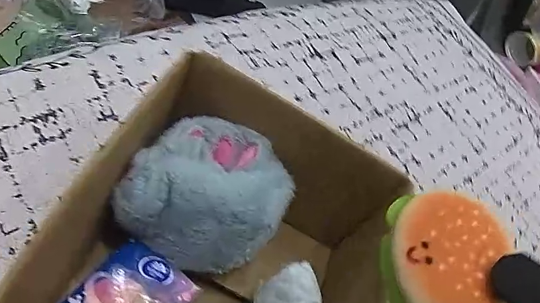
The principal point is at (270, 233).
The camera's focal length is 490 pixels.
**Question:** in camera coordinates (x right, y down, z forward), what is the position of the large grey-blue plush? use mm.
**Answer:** (-28, -14, 252)

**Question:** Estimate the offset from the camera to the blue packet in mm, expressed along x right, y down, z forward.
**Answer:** (-66, 31, 253)

